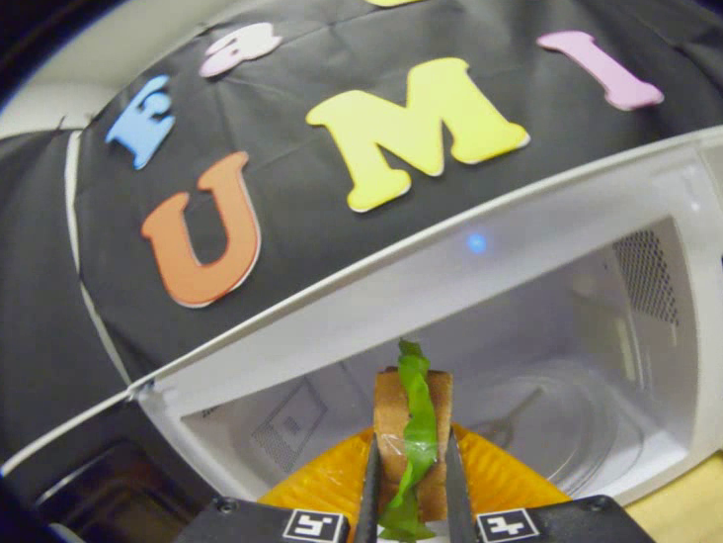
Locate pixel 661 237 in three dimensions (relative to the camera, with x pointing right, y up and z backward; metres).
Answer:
(0.135, 0.023, -0.096)

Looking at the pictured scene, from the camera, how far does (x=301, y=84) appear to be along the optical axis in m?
0.552

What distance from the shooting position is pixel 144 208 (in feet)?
2.033

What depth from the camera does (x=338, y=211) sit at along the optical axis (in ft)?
1.806

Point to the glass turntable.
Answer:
(557, 426)

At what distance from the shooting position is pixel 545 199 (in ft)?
0.305

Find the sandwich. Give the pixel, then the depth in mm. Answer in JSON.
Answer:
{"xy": [413, 441], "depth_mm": 95}

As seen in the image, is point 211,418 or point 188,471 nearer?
point 211,418

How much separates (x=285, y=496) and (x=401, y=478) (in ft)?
0.140

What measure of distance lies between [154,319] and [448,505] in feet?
2.449

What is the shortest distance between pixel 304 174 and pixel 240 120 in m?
0.237

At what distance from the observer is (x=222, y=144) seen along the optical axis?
0.586 m

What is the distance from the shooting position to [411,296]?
10.7cm

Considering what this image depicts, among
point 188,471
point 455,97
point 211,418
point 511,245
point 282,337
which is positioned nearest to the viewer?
point 511,245

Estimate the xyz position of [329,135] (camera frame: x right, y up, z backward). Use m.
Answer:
(-0.067, 0.293, -0.548)

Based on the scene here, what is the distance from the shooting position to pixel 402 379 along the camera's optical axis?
4.35 inches

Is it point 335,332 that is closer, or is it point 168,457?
point 335,332

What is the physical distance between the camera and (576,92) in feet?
1.402

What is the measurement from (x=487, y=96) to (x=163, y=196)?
718 millimetres

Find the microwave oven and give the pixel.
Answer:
(557, 337)
